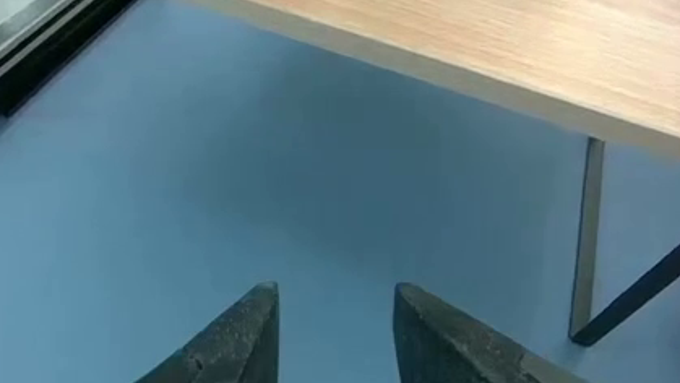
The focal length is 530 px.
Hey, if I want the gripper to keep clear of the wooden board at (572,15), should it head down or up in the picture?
down
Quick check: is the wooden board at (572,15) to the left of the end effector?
no
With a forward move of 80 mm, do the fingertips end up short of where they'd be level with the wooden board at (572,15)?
yes
